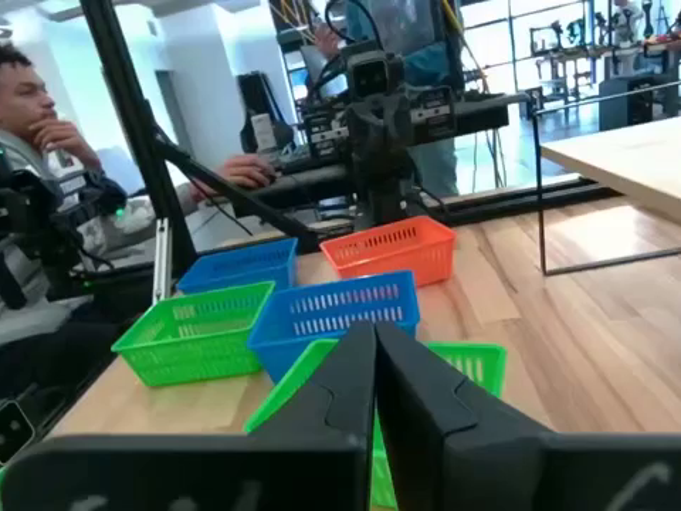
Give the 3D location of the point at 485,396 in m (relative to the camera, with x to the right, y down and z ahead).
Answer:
(0.022, 0.021, 0.069)

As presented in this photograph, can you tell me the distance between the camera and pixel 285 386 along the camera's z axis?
1.103 ft

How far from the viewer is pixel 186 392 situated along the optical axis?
0.450 metres

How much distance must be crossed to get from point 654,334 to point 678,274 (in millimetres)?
118

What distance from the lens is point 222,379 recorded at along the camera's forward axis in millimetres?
456

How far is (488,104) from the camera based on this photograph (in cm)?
105.0

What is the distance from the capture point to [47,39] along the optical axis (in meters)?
3.640

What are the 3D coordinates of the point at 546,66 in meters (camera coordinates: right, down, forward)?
(1.525, -1.401, 3.412)

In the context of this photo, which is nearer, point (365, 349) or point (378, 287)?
point (365, 349)

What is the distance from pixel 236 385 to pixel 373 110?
1.100ft

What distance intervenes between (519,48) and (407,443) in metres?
3.884

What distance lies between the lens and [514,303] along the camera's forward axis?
1.561ft

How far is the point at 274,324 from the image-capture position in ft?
1.501

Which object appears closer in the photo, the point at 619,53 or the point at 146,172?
the point at 146,172

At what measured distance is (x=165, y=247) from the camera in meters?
0.736

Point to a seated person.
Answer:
[9, 102]

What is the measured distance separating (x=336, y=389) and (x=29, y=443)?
480 mm

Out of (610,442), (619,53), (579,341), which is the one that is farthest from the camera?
(619,53)
